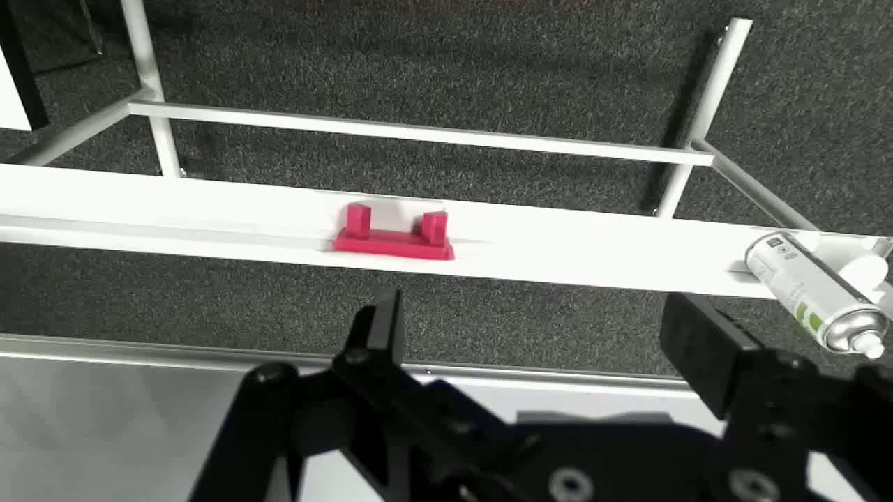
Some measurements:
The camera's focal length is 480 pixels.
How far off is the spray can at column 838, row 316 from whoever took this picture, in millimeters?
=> Roughly 547 mm.
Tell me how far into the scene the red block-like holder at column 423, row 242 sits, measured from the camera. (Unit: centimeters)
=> Roughly 58.2 cm.
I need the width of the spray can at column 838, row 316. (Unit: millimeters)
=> Roughly 73 mm.
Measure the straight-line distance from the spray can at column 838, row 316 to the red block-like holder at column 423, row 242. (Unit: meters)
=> Roughly 0.486 m.
